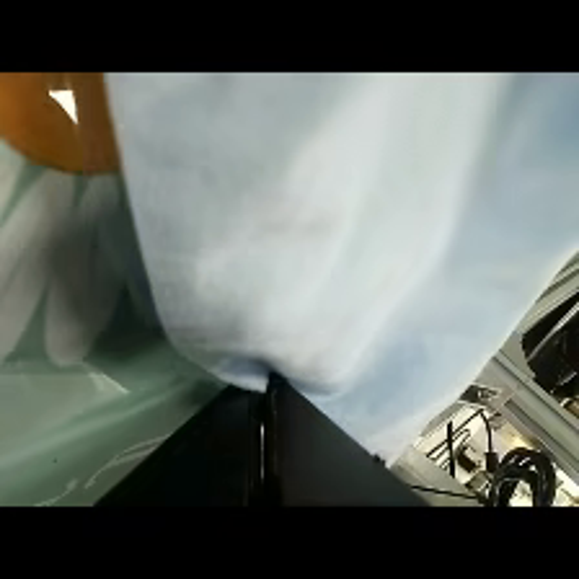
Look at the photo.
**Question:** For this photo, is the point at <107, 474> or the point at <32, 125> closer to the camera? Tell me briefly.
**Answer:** The point at <32, 125>, by the look of it.

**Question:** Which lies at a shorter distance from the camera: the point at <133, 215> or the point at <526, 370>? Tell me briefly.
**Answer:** The point at <133, 215> sits closer.

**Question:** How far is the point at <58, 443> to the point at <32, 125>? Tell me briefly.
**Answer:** roughly 7.9 cm

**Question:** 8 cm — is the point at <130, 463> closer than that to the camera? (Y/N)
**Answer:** N

